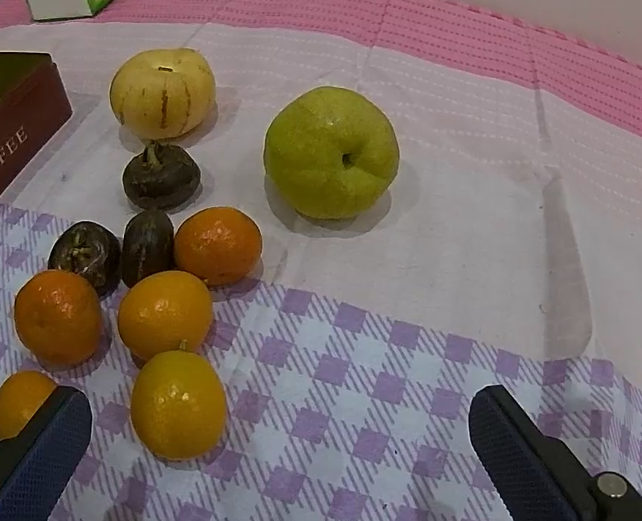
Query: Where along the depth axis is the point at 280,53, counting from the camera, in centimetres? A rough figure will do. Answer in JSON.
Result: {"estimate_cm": 32}
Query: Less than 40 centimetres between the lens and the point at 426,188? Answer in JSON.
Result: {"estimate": true}
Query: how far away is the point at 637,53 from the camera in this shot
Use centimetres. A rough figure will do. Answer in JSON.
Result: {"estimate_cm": 36}
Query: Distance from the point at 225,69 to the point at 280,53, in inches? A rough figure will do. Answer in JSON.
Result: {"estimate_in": 2}
